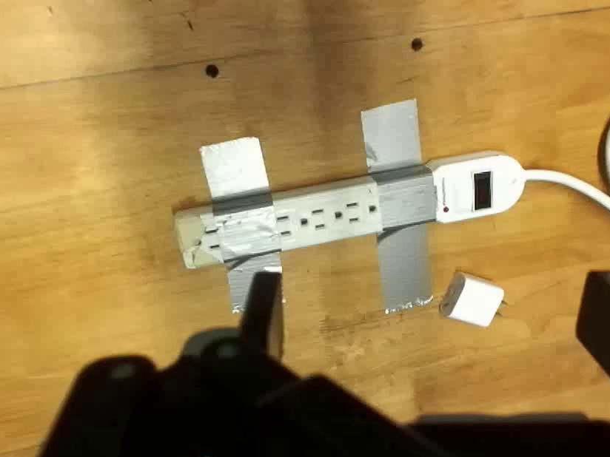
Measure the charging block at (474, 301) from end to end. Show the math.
Real size ≈ 5.1 cm
Endpoints: (446, 291), (498, 310)
Size in pixels = √((498 − 446)² + (310 − 291)²) = 55 px
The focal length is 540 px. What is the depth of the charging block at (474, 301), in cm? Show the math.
Distance from the camera = focal length × real size ÷ size in pixels = 540 × 5.1 ÷ 55 = 50.1 cm
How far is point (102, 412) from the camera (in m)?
0.092
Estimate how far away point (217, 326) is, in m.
0.489
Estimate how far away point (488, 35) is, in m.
0.437
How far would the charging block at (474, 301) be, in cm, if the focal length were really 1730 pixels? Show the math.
Distance from the camera = focal length × real size ÷ size in pixels = 1730 × 5.1 ÷ 55 = 160.4 cm
